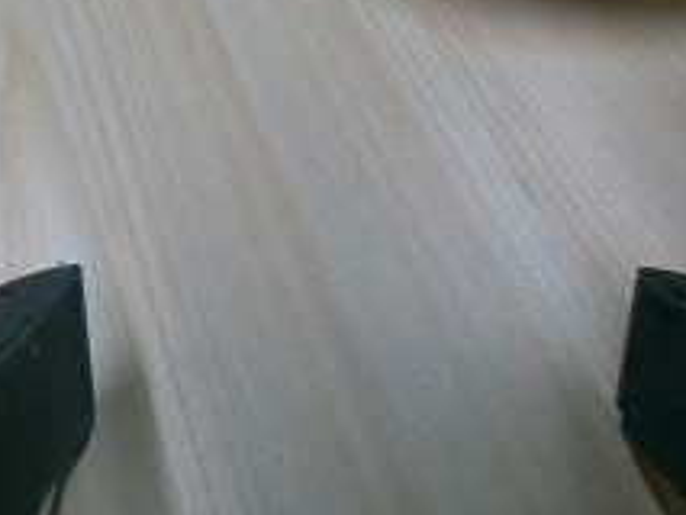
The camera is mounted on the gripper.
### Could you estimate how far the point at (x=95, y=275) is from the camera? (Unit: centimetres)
11.7 centimetres or so.

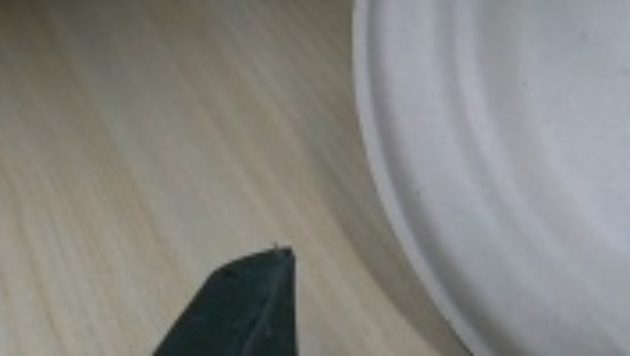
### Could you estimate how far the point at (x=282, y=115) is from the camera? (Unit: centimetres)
16.6 centimetres or so.

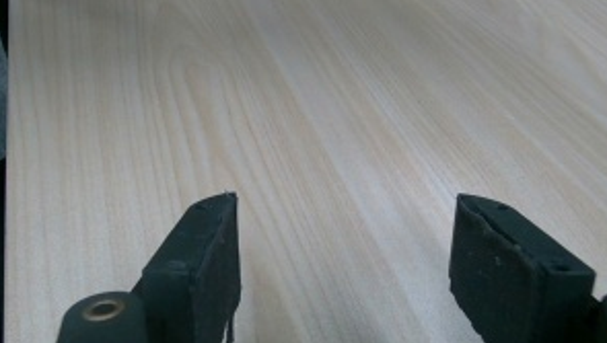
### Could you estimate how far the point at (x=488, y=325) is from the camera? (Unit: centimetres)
8.5 centimetres or so.

